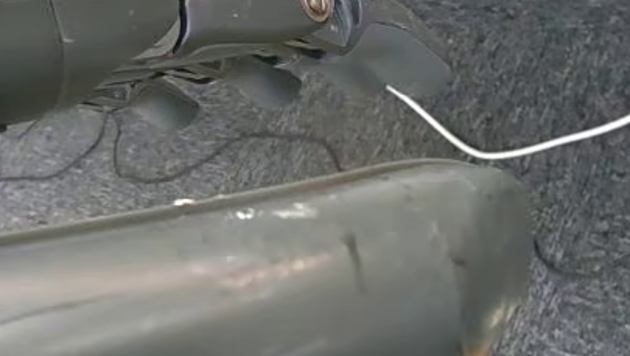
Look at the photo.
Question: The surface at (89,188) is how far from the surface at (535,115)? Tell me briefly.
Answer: Close to 64.2 cm.

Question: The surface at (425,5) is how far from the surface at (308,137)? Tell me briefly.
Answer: Close to 23.3 cm.

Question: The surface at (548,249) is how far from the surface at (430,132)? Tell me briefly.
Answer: Close to 20.1 cm.

